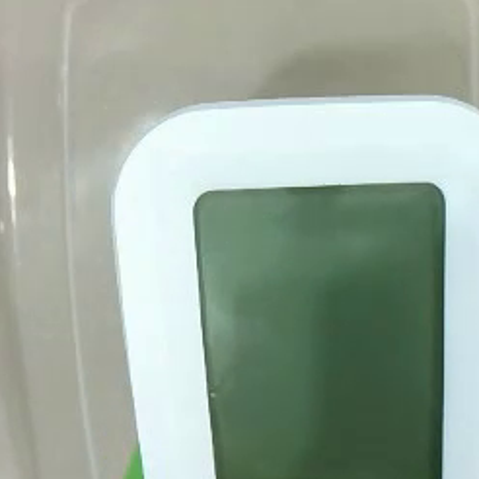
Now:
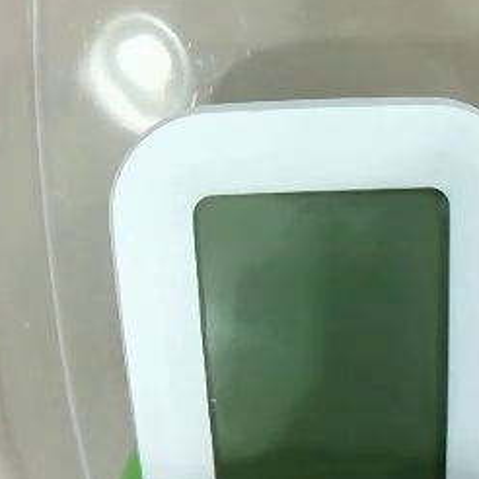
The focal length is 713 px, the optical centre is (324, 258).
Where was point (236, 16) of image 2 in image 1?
[227, 83]
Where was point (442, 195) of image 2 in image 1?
moved
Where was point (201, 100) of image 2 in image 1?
hidden
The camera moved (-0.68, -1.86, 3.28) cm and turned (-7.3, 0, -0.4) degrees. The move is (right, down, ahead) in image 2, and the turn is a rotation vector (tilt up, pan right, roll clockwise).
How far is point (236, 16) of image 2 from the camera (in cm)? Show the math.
In image 1: (227, 83)
Lens distortion: too large to triangulate
Estimated depth ≈ 14.4 cm
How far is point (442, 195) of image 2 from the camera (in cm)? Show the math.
In image 1: it moved, so can't triangulate
Estimated depth ≈ 10.0 cm
